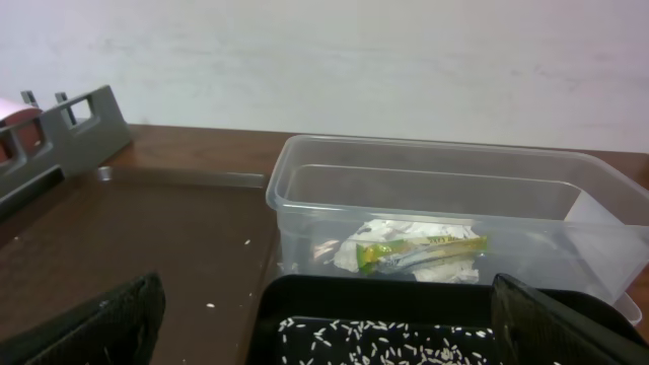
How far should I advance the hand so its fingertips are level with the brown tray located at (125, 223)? about 24.8 centimetres
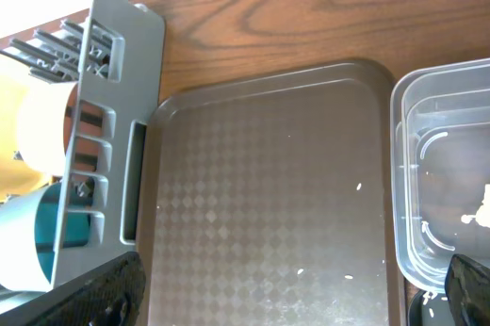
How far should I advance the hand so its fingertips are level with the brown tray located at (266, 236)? about 18.7 centimetres
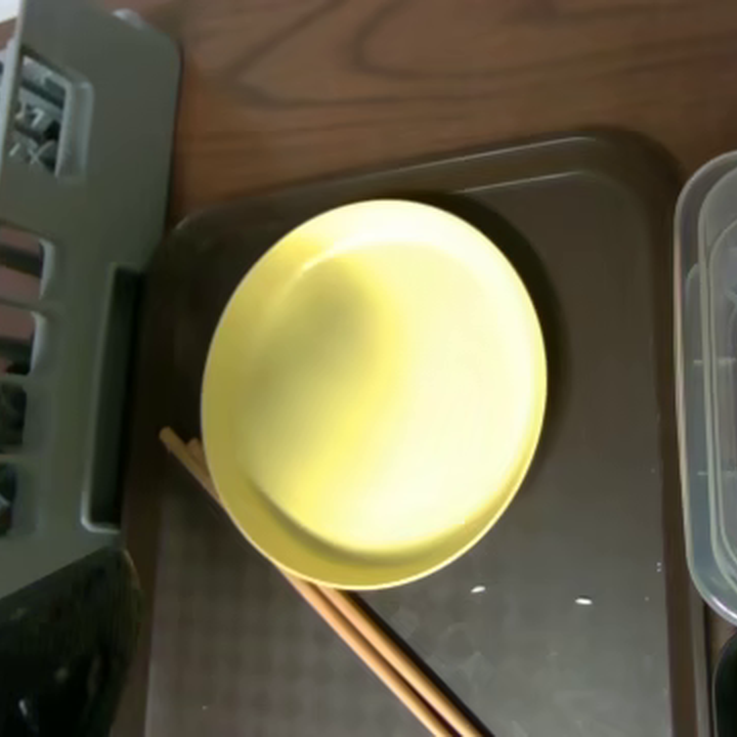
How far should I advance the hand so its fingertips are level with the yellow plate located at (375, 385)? about 22.6 centimetres
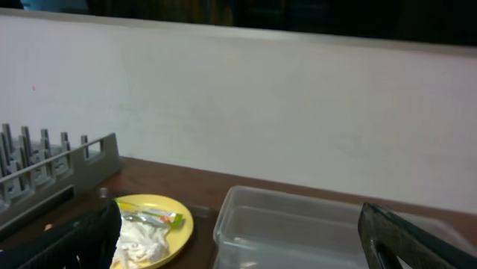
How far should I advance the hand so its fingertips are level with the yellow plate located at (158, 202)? about 29.7 centimetres
